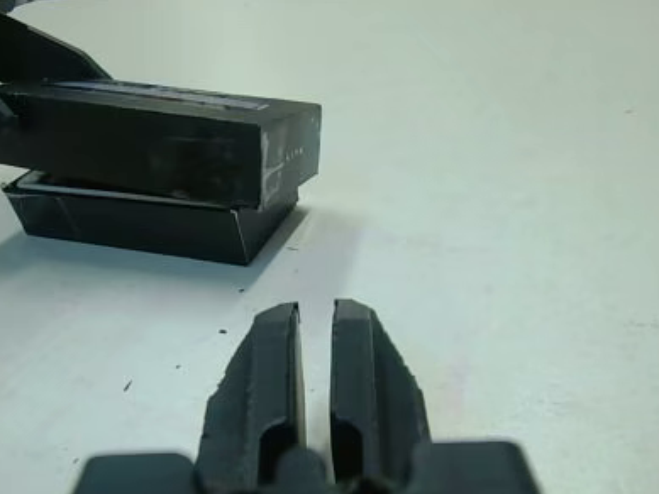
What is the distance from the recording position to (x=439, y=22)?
1.548 feet

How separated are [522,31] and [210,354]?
0.38 m

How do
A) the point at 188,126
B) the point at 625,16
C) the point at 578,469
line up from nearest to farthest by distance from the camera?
the point at 578,469 → the point at 188,126 → the point at 625,16

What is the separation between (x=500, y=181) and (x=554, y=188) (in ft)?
0.07

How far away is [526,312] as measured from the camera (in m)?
0.15

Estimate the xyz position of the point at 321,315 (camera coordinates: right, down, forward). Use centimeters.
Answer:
(-0.3, 2.1, 15.6)

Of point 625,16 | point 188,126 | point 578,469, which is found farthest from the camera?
point 625,16

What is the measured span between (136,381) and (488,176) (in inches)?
6.48

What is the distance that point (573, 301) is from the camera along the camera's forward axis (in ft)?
0.50

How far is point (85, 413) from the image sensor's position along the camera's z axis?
0.12m

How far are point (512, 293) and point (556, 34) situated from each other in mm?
318

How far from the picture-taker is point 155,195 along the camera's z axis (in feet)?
0.62

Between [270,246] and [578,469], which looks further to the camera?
[270,246]

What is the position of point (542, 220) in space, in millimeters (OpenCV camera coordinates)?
(78, -9, 191)

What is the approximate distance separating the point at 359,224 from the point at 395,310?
0.05 m

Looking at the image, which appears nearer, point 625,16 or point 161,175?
point 161,175

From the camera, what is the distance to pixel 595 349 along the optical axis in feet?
0.44

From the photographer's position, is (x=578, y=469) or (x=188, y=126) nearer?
(x=578, y=469)

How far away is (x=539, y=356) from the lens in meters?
0.13

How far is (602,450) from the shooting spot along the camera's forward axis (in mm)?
107

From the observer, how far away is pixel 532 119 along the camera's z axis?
27.2 centimetres

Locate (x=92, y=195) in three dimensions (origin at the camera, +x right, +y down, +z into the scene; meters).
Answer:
(-0.088, -0.019, 0.191)

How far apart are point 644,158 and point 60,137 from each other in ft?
0.78
